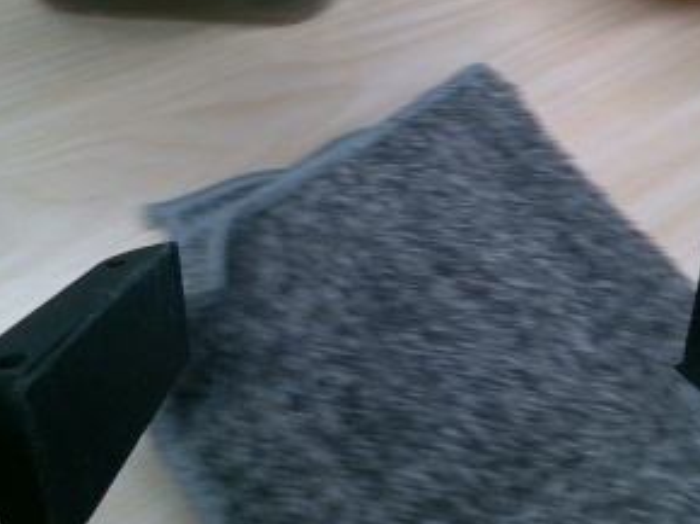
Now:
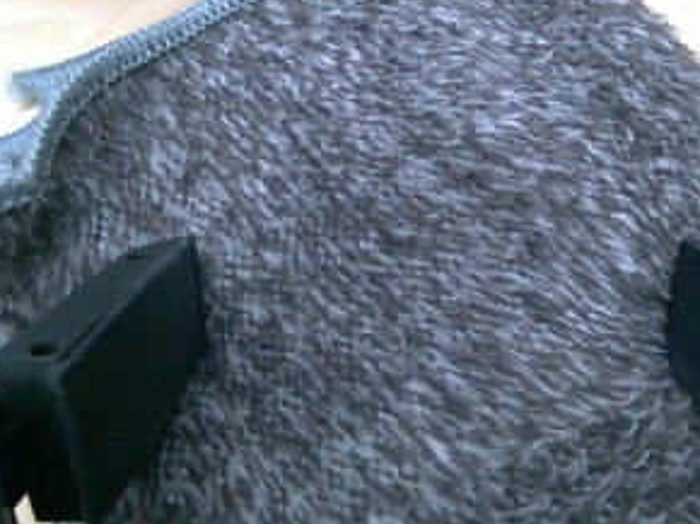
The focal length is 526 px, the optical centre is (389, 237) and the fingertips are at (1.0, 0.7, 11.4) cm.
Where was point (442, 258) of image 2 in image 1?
[463, 346]
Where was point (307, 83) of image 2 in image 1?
[367, 223]
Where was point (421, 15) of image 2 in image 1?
[441, 180]
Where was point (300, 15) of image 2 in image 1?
[361, 177]
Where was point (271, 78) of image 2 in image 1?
[343, 219]
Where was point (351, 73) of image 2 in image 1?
[396, 217]
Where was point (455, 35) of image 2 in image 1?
[464, 193]
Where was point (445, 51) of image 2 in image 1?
[458, 205]
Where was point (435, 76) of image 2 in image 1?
[451, 222]
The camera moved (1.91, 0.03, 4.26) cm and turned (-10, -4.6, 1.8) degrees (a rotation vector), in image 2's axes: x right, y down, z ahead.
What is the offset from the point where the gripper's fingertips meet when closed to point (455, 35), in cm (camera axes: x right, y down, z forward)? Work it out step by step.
Match in image 1: (464, 193)
Lens distortion: small
Corrected for the turn = (464, 193) rotated by (10, 4.6, -1.8) degrees = (508, 94)
Parallax in y = 94 - 35 = 59 px
Pixels from centre = 94 - 237 = -143 px
Depth = (focal length × move down - pixels from centre × move ahead) / parallax = (526 × 0.03 - (-143) × 4.26) / 59 = (15.78 - (-609.18)) / 59 = 624.96 / 59 = 10.6 cm
Right of the camera = (x - centre x) × depth / focal length = (455 - 389) × 10.6 / 526 = 1.3 cm
Down from the camera = (y - centre y) × depth / focal length = (35 - 237) × 10.6 / 526 = -4.1 cm
Offset = (right, down, depth) - fingertips = (1.3, -4.1, 10.6) - (1.0, 0.7, 11.4) = (0.3, -4.8, -0.8) cm
Is that point where the fingertips would close? no
